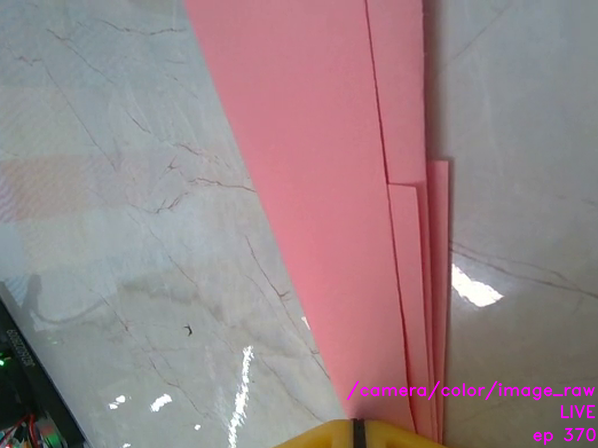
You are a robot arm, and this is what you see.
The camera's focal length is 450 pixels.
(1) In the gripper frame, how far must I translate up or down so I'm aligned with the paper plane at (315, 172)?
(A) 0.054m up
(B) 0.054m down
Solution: A
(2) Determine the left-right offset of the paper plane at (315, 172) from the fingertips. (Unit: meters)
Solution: 0.009m to the left
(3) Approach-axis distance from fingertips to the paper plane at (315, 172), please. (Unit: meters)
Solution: 0.012m
